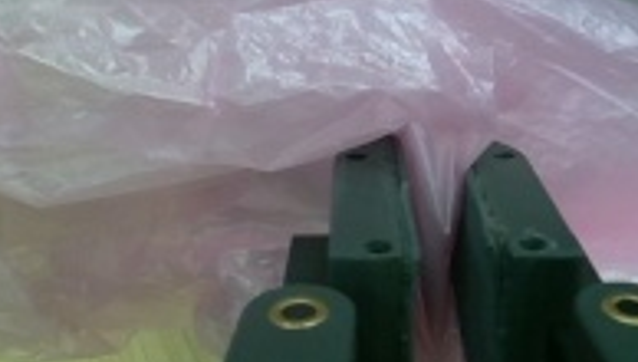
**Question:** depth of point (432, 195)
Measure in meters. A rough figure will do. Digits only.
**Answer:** 0.09

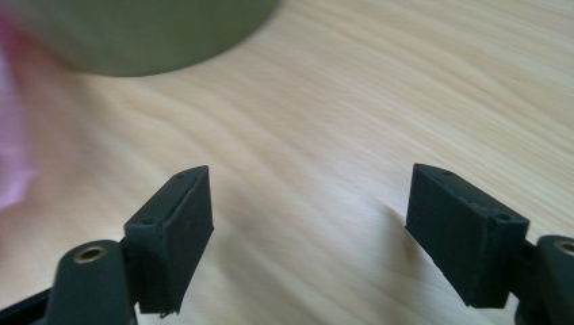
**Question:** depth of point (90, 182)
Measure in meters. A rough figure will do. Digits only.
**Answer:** 0.12

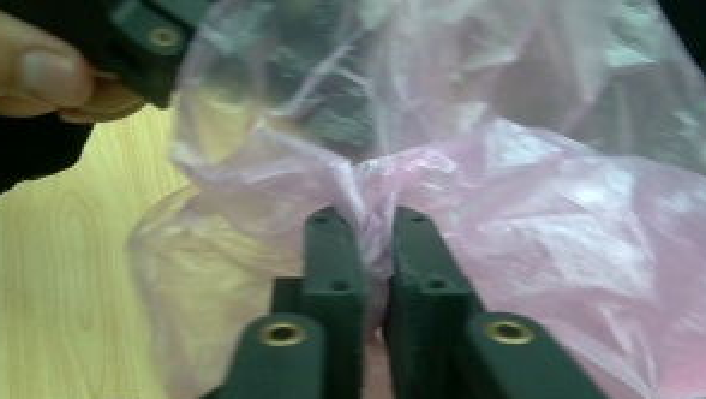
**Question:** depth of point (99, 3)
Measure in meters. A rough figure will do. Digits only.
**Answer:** 0.12

